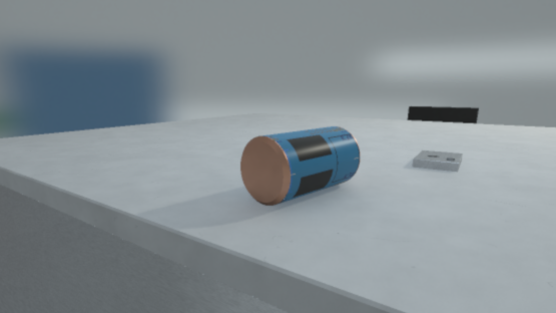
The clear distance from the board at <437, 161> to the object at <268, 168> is 14.5cm.
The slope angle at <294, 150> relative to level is 50°.
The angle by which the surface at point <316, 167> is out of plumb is 6°.
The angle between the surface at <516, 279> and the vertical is 90°.
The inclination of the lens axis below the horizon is 11°.
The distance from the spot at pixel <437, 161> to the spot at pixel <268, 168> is 28.0cm.
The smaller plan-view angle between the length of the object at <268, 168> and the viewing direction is 44°.
